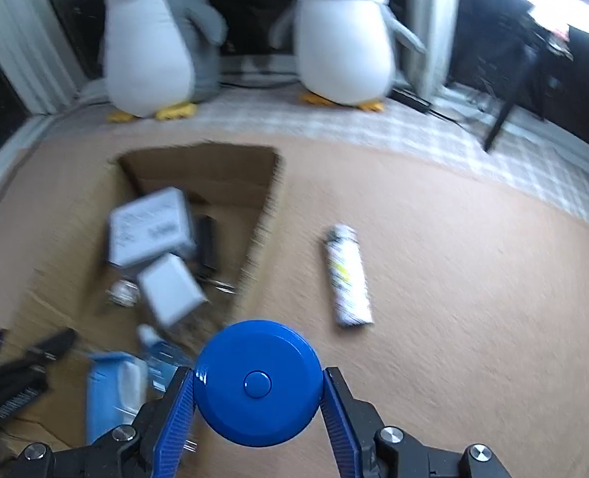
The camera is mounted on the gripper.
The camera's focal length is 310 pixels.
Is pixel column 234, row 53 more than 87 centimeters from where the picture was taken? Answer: no
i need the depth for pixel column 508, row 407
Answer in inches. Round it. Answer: 6
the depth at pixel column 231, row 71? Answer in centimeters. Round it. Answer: 45
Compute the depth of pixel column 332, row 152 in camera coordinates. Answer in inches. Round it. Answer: 13
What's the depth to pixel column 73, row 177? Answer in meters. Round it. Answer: 0.34
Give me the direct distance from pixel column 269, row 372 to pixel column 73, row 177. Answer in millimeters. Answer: 401
